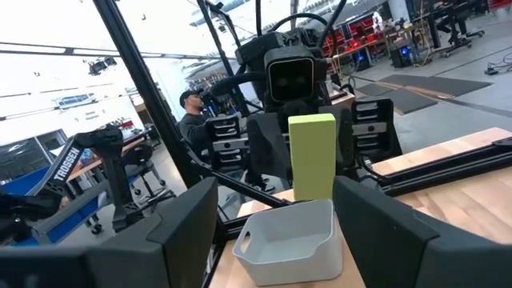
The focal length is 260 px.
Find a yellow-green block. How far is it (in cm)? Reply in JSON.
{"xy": [312, 127], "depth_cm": 16.7}
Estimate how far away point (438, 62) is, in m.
5.070
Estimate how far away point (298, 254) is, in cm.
52.9
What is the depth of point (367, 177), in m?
0.616
